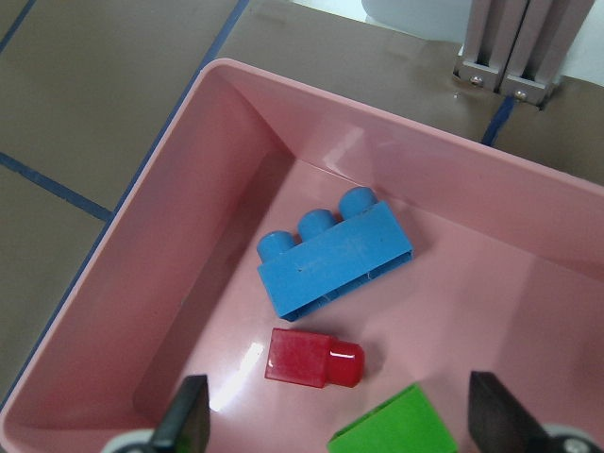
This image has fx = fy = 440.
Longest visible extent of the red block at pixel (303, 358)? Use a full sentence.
The real-world length of the red block at pixel (303, 358) comes to approximately 5.8 centimeters.
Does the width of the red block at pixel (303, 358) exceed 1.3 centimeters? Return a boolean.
True
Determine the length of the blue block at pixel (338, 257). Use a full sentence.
At full length, the blue block at pixel (338, 257) measures close to 9.5 centimeters.
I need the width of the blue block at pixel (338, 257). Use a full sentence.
From the image, the width of the blue block at pixel (338, 257) is estimated at 6.1 centimeters.
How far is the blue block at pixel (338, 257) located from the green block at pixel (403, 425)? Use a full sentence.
The segment joining the blue block at pixel (338, 257) and the green block at pixel (403, 425) has a length of 10.4 centimeters.
